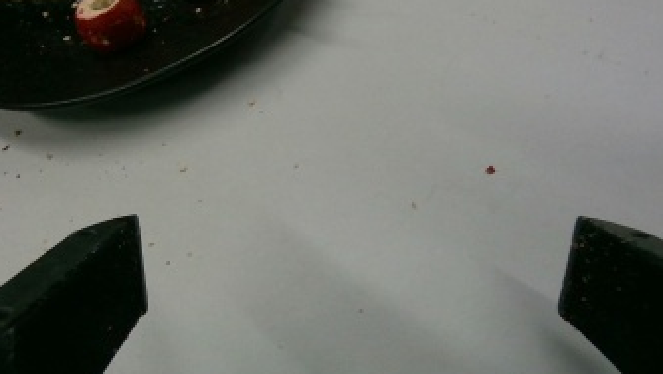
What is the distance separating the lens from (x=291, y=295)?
0.12m

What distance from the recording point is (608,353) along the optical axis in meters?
0.08

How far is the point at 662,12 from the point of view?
16.3 cm

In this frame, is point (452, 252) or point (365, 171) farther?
point (365, 171)

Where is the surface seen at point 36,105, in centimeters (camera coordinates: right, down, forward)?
(-11.9, -3.3, 16.7)

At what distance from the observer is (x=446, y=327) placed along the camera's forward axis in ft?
0.36

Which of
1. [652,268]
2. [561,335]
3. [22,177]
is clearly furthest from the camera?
[22,177]

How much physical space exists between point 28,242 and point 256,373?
0.11 metres

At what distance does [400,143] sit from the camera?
15.0 cm

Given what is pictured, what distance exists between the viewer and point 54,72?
0.20 metres

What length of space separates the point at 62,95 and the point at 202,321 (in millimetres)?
114

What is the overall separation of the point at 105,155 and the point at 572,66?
183mm

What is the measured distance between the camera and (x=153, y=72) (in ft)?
0.53

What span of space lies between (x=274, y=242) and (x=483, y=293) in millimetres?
63

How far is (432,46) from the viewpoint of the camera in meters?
0.18

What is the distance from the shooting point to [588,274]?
81 millimetres

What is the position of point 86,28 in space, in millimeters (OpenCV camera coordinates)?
(-111, -72, 190)

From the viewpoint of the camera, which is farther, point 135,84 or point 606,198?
point 135,84

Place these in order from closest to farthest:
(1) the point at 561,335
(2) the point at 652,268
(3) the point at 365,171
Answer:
(2) the point at 652,268
(1) the point at 561,335
(3) the point at 365,171

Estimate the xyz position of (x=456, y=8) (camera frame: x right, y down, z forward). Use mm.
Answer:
(53, -76, 188)

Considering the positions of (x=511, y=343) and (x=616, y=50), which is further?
(x=616, y=50)

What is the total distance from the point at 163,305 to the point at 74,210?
63mm

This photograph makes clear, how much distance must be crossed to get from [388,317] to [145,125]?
0.431 ft
